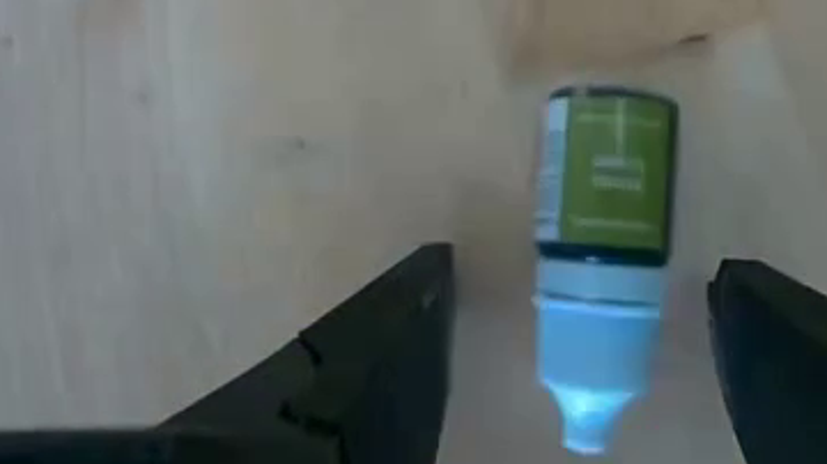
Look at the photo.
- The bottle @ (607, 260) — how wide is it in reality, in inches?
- I'd say 0.7 in.
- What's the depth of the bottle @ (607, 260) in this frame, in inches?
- Its depth is about 4.1 in.
